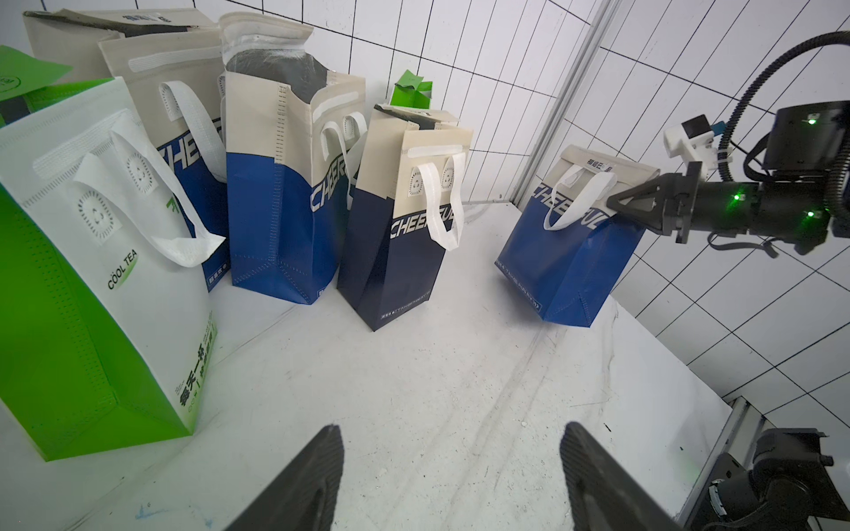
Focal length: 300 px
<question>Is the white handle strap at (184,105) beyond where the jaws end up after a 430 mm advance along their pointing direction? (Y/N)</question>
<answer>N</answer>
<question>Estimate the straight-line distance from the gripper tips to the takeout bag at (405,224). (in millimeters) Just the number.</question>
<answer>290</answer>
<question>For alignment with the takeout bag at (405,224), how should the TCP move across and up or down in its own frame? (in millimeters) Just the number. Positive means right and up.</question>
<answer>-41, -33</answer>
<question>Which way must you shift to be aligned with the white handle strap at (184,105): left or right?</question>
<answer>left</answer>
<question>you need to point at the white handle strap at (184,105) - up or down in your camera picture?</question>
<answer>up</answer>
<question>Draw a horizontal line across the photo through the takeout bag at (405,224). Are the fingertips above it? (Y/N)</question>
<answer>N</answer>
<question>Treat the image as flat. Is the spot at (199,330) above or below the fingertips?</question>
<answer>above</answer>
